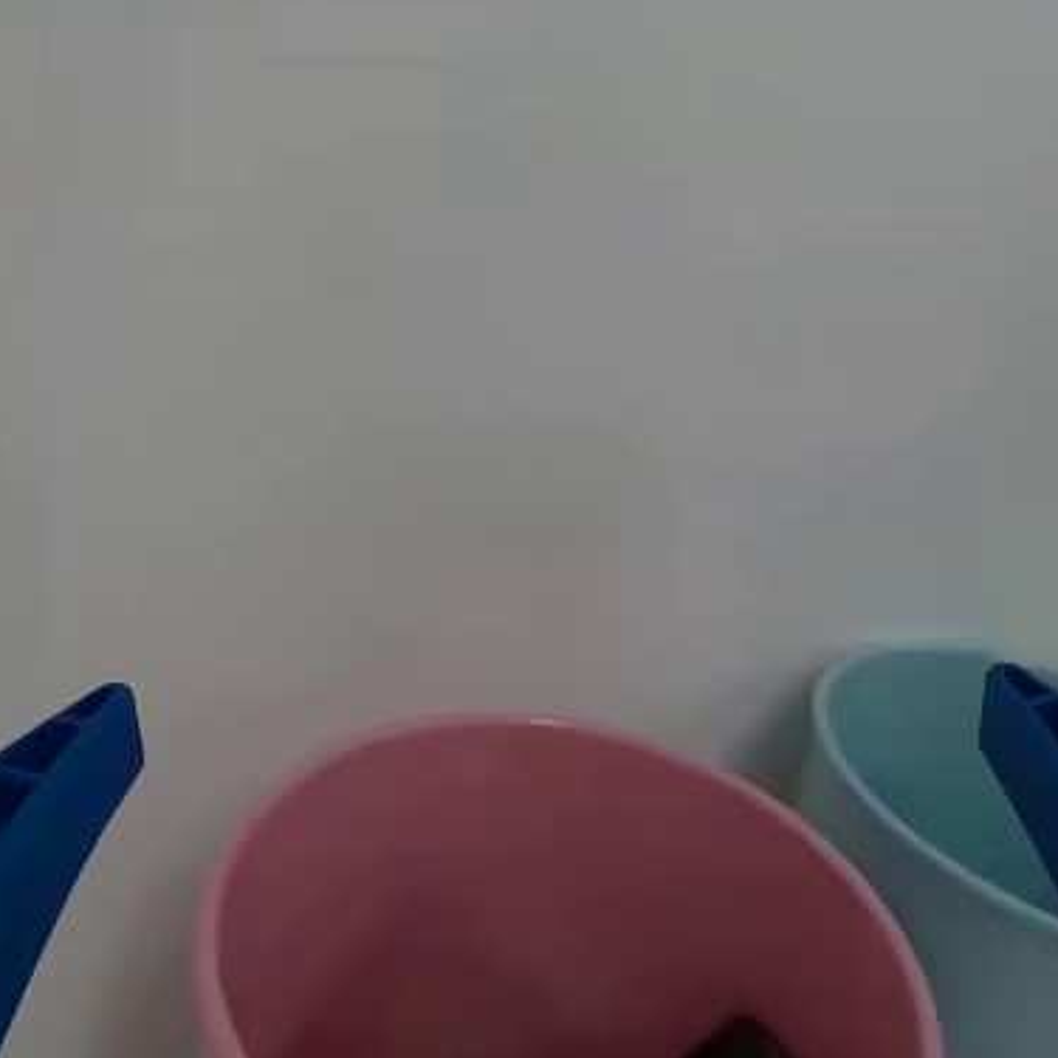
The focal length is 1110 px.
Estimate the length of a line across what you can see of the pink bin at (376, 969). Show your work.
True span ≈ 15.8 cm
Opposite edges: (201, 1005), (929, 1005)
Apparent span = 929 - 201 = 728 px
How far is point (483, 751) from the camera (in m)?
0.323
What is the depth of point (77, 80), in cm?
26.6
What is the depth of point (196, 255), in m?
0.288
